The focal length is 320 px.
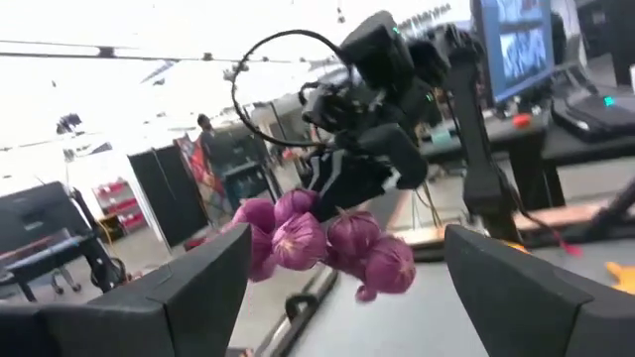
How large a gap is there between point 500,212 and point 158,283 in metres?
0.642

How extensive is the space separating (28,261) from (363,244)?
334.0 centimetres

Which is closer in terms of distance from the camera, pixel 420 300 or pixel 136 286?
pixel 136 286

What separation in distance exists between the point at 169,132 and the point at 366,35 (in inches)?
224.82

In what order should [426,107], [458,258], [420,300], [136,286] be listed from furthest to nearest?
1. [420,300]
2. [426,107]
3. [458,258]
4. [136,286]

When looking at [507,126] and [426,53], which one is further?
[507,126]

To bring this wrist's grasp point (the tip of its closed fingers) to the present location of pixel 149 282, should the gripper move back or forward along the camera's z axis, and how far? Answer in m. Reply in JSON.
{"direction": "back", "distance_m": 0.044}

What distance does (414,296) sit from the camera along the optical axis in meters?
0.590

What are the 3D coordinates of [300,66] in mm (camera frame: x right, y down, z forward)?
(-345, -1959, 5481)

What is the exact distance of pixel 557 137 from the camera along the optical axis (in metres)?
0.995

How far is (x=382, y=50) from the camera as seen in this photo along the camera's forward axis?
314 mm

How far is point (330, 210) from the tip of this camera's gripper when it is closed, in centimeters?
19.7

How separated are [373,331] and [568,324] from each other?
0.530 metres

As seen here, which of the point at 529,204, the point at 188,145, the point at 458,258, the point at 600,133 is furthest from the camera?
the point at 188,145

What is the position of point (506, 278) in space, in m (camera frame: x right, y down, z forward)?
(0.044, 0.023, 0.076)

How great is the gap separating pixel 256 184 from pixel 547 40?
394.3 centimetres

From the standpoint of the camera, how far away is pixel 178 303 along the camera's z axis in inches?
2.38

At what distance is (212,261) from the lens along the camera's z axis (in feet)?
0.252

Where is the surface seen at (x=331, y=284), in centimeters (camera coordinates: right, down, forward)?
(2.6, 23.5, 73.6)

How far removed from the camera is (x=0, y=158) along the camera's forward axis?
4.122 metres

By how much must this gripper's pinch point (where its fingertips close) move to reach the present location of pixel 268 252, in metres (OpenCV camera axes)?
(-0.058, 0.046, 0.186)

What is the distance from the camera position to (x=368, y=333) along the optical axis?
21.10 inches

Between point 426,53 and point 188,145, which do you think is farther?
point 188,145

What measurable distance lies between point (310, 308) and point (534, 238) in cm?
45.3

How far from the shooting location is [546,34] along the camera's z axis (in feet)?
3.842

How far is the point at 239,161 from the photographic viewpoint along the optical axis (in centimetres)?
420.2

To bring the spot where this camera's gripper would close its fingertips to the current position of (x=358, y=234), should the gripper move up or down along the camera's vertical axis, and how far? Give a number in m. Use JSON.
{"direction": "down", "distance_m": 0.028}
